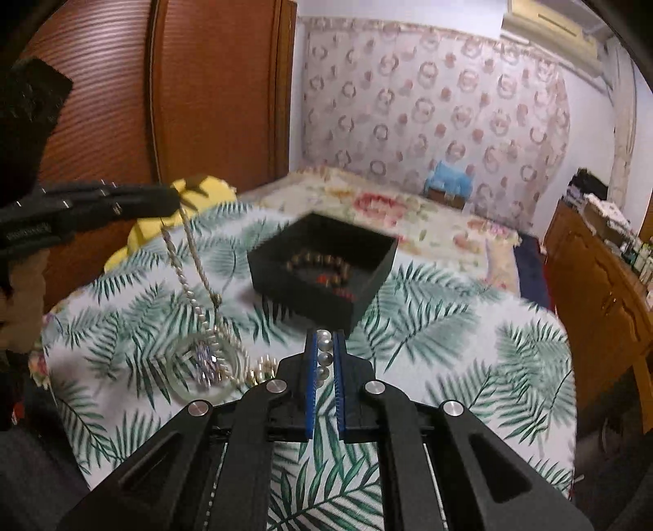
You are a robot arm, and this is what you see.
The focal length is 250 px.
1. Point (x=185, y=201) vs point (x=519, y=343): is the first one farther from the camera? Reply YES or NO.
YES
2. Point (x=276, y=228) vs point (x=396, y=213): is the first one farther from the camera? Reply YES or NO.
NO
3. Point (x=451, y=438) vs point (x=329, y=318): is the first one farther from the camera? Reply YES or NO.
NO
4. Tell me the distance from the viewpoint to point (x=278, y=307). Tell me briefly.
27.9 cm from the camera.
